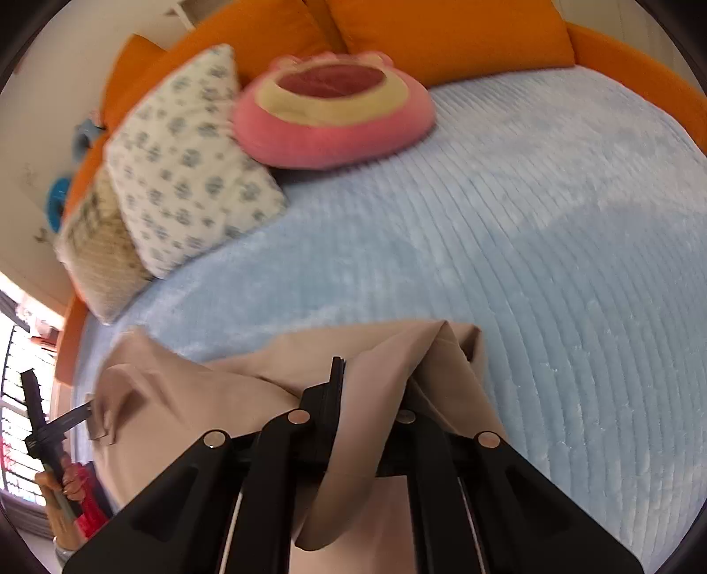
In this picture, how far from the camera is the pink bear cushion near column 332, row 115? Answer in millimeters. Roughly 329 mm.
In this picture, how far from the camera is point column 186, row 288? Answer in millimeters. Roughly 468 mm.
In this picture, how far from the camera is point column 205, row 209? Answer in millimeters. Roughly 409 mm.
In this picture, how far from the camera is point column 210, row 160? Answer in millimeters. Roughly 373 mm.
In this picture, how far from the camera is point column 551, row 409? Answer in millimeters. Roughly 150 mm.
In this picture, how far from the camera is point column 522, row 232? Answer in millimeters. Roughly 243 mm.
